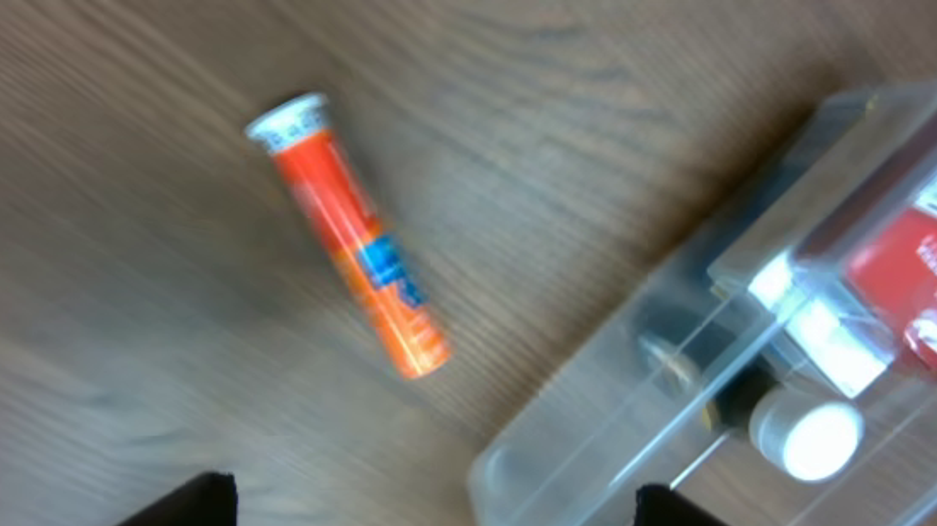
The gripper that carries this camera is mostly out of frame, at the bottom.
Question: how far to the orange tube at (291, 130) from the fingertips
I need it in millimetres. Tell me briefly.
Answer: 189 millimetres away.

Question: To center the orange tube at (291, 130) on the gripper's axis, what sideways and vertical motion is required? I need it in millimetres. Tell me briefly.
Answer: You'd move 60 millimetres to the left and 37 millimetres up.

